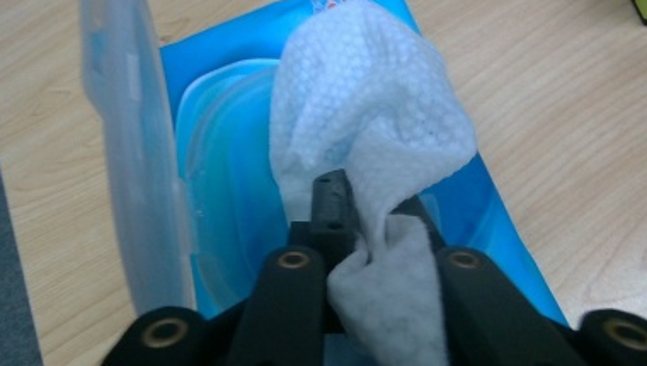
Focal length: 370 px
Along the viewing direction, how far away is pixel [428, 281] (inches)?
Roughly 2.9 inches.
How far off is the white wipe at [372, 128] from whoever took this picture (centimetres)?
Roughly 11.0 centimetres.
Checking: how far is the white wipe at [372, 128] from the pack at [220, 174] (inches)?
Roughly 2.6 inches.
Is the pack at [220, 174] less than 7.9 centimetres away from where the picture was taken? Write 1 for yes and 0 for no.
0
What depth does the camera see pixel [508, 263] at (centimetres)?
Roughly 11.9 centimetres.
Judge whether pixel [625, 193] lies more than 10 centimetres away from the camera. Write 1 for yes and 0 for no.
1
